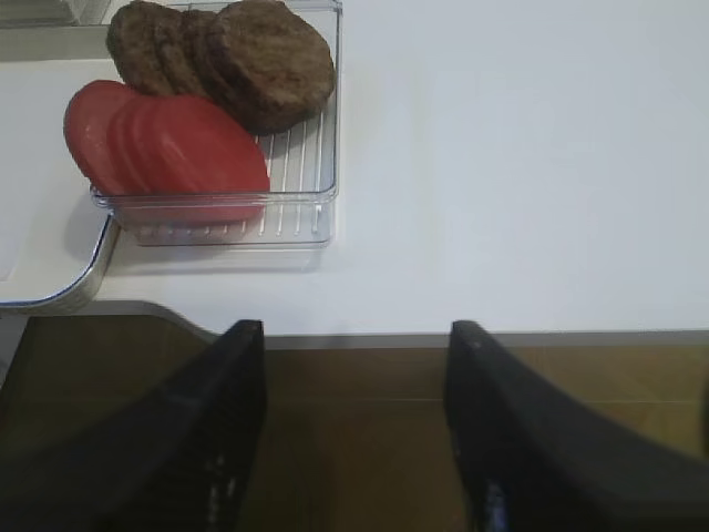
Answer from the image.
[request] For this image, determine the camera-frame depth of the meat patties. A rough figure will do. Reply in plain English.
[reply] I'd say 357 mm.
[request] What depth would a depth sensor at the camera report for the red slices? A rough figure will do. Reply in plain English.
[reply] The red slices sit about 297 mm away.
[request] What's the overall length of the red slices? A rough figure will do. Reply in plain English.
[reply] Approximately 108 mm.
